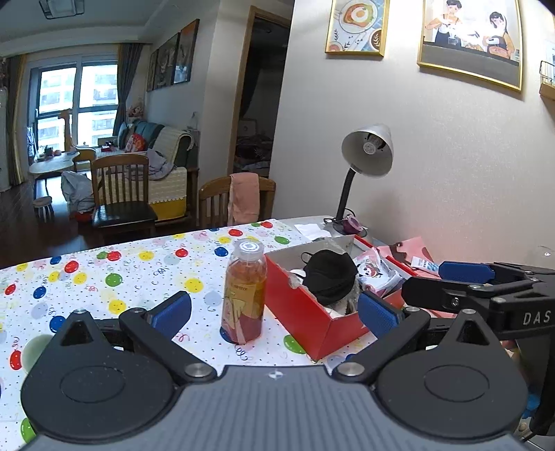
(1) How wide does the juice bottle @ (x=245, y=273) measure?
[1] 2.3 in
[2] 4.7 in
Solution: [1] 2.3 in
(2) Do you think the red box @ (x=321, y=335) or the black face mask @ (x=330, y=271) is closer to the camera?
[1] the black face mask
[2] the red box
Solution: [2] the red box
